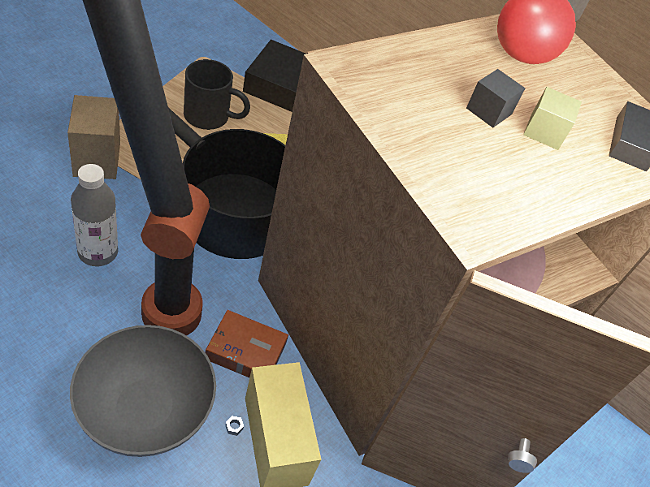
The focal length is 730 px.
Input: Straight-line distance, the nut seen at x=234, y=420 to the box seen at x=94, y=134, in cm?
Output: 44.2
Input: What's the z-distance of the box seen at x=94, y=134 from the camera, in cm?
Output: 101.0
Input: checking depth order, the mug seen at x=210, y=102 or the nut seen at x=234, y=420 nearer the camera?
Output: nut
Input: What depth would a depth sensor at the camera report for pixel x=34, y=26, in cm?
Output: 126.4
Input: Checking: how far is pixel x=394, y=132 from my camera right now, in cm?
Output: 67.3
